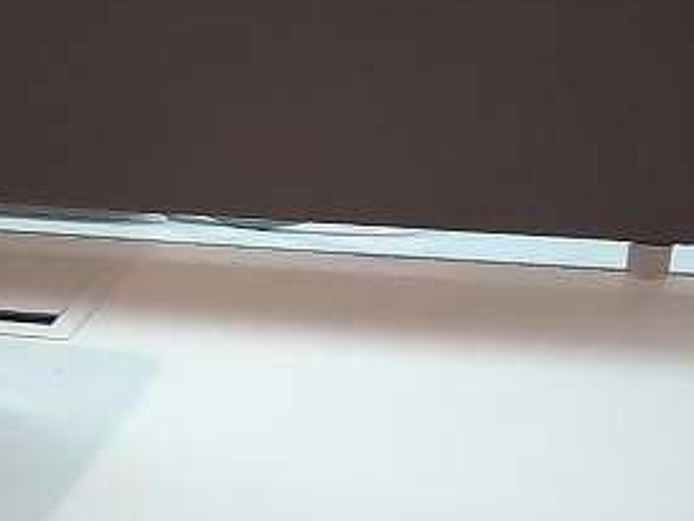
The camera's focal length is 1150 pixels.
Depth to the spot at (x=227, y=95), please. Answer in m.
0.672 m
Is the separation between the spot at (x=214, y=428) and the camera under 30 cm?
no
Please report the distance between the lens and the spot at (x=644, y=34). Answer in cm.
63.5 cm
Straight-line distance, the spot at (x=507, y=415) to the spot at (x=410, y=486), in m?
0.081 m
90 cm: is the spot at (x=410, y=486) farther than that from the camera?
no
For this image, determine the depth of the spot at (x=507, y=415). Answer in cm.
53.9 cm
